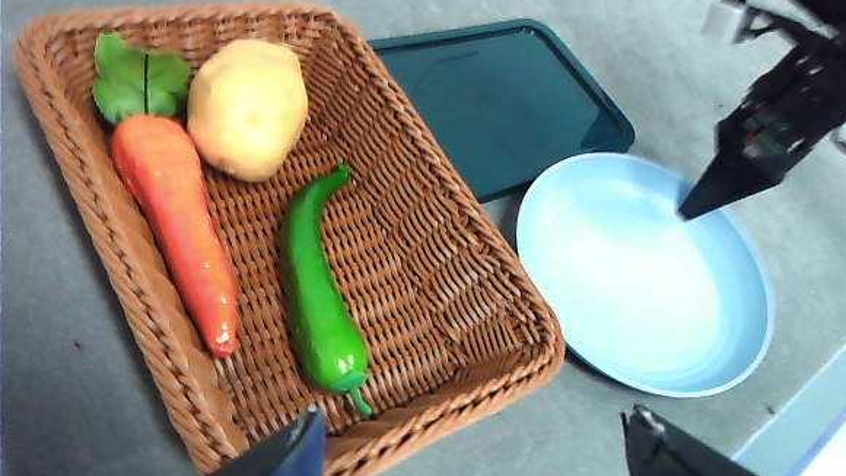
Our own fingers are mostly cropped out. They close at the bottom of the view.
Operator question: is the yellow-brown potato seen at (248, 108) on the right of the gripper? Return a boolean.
false
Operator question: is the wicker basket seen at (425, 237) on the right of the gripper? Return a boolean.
false
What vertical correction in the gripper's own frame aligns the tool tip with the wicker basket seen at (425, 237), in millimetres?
down 36
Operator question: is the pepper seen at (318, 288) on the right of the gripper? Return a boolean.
false
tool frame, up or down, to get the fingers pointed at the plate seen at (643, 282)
down
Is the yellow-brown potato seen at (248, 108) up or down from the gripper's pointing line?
up
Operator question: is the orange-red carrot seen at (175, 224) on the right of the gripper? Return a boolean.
false
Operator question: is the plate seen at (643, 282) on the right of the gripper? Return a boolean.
true
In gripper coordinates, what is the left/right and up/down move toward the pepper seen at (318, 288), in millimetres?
left 82, then down 43
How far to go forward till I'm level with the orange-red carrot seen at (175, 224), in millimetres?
213
